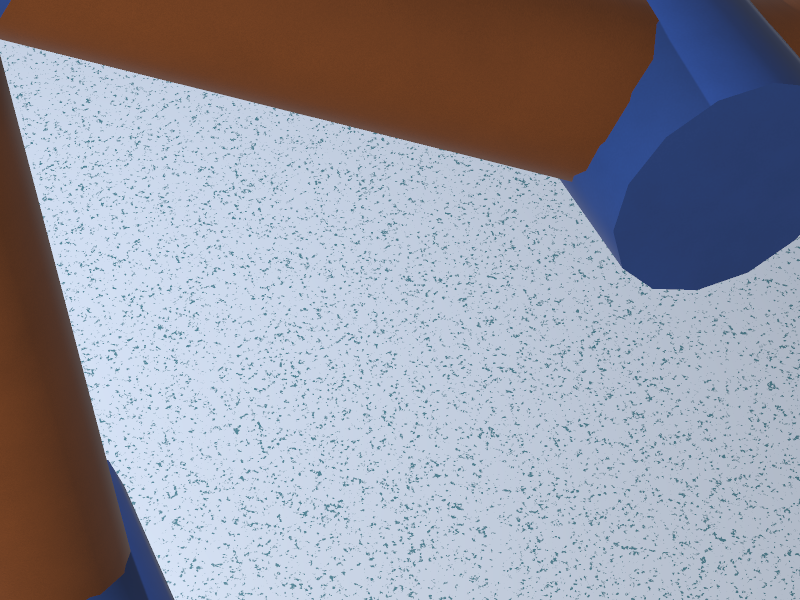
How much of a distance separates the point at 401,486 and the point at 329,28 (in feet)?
1.862

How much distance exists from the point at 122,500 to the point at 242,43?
34.6 centimetres

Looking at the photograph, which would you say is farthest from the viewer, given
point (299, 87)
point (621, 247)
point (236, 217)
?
point (236, 217)

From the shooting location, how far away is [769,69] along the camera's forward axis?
2.671ft

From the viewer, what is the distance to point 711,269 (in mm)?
870

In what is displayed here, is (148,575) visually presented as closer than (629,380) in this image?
Yes

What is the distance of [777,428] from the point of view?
130.9 cm

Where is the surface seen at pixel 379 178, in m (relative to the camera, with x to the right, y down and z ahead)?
(-0.014, -0.082, 1.464)

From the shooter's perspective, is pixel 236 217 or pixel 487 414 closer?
pixel 487 414

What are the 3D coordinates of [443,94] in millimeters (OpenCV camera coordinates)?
(16, -75, 787)

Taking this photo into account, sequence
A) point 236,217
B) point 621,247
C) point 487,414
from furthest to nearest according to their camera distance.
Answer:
point 236,217
point 487,414
point 621,247

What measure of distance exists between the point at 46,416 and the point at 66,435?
0.87 inches

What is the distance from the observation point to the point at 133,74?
1541mm

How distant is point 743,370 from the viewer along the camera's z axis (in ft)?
4.400

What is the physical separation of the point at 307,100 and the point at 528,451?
559 millimetres

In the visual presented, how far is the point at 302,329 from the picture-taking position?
1371 millimetres

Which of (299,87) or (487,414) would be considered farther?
(487,414)

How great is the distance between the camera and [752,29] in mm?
837

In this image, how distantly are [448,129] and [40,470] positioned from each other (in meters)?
0.227

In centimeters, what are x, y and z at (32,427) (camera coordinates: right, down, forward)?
(-14.7, 5.1, 86.6)

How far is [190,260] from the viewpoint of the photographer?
141.4 cm

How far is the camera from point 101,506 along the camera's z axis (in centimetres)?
93.7

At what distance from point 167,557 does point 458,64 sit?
54.6 cm
